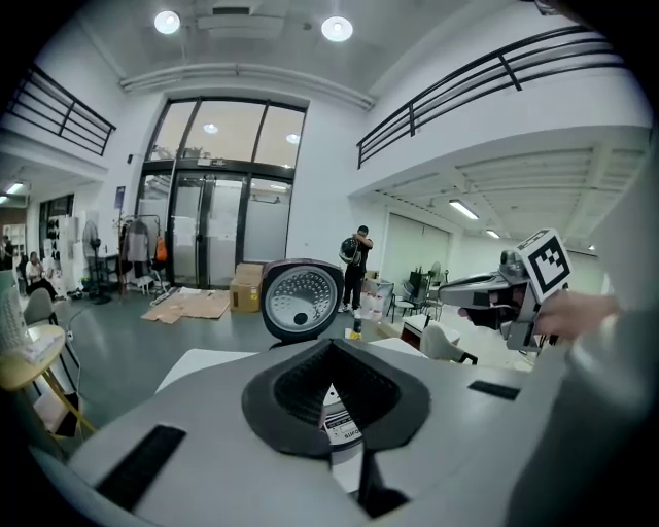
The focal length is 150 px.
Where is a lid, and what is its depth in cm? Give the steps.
Position in the image: (302, 300)
Edge pixels: (259, 301), (340, 301)
Size in the image = 340 - 259 = 81 px
Physical size ≈ 25.8 cm
Depth = focal length × physical size / size in the image = 150 × 25.8 / 81 = 47.8 cm
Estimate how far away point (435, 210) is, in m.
3.887
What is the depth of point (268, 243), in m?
3.099
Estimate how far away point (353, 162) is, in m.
3.097
